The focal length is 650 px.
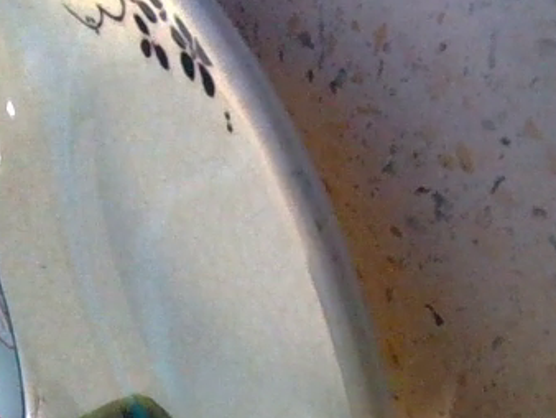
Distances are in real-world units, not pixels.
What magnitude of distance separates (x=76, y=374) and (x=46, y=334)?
0.045 feet

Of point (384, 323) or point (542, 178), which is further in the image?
point (384, 323)

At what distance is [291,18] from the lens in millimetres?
91

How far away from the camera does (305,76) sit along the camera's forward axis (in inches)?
3.60

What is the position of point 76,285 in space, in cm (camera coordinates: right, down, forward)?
(-5.3, 2.1, 18.1)

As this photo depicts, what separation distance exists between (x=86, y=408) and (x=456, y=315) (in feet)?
0.43

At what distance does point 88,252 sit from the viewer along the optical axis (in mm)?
173

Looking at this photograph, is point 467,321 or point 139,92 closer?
point 467,321

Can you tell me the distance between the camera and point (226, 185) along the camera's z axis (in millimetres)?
111

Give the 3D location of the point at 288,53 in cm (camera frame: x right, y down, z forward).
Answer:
(0.2, -2.2, 9.3)

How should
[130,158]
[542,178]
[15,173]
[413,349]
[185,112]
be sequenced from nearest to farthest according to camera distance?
[542,178] < [413,349] < [185,112] < [130,158] < [15,173]

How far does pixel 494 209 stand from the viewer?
0.07 metres

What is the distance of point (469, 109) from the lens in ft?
0.23

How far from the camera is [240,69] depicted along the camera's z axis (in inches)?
2.79

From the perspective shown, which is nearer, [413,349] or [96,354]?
[413,349]

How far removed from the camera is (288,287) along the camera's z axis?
0.10 m

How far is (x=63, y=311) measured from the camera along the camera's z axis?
18.5 centimetres

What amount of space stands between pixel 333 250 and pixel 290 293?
0.04 meters

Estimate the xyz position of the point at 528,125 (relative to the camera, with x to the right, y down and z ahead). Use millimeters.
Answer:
(26, -9, 64)

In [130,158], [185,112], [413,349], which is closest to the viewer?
[413,349]

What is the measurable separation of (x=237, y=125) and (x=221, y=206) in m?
0.02

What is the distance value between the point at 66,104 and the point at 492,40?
0.372ft

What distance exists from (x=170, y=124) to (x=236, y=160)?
0.069ft
